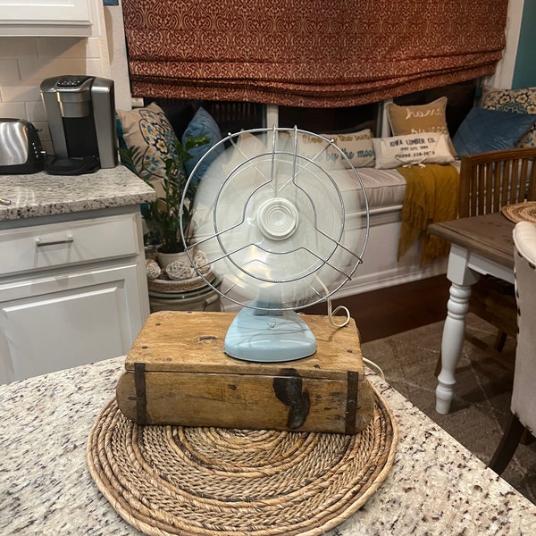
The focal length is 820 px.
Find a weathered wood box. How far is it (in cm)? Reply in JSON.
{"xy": [238, 386], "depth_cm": 126.1}
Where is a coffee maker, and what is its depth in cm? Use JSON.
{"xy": [80, 123], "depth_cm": 228.2}
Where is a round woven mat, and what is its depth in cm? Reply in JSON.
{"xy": [238, 476], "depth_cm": 120.2}
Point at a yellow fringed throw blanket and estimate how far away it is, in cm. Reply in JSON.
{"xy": [428, 207], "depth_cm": 320.1}
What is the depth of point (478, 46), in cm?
367.8
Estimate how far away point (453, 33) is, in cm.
357.8
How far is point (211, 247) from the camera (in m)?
1.29
